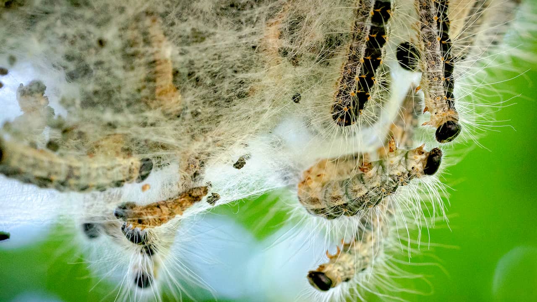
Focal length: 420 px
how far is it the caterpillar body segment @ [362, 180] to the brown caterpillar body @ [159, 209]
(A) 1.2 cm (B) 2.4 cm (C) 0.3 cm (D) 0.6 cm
B
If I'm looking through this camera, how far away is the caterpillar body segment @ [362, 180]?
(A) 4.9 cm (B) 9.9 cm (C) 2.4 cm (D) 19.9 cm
A
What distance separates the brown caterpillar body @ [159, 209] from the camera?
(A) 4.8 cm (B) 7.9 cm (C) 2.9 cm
A
